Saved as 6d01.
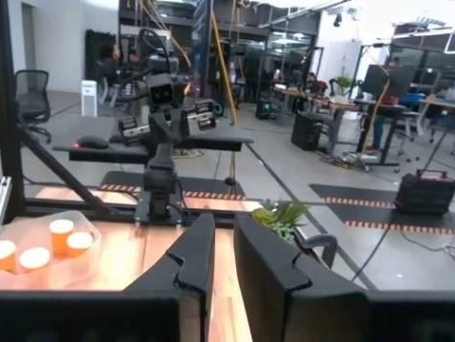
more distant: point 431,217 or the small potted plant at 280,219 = point 431,217
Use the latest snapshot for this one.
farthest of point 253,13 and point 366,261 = point 253,13
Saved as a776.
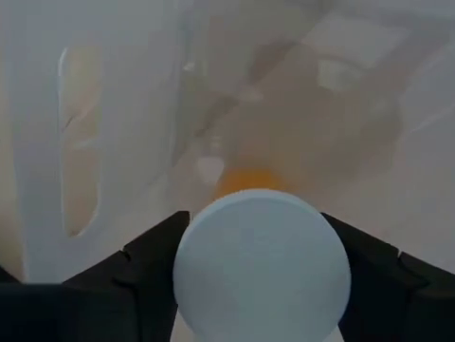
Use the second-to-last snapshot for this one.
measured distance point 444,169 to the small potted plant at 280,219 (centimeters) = 535
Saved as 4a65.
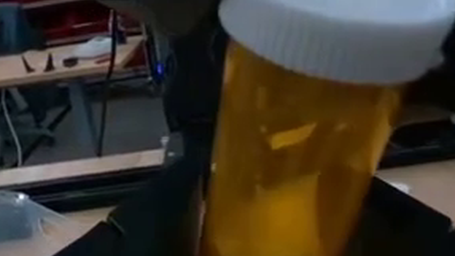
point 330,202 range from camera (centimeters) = 8
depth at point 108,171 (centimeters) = 76
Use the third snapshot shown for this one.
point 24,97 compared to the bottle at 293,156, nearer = bottle at 293,156
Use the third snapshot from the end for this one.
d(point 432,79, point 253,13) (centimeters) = 329
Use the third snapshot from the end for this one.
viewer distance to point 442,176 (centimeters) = 346
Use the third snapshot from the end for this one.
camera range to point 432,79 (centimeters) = 554
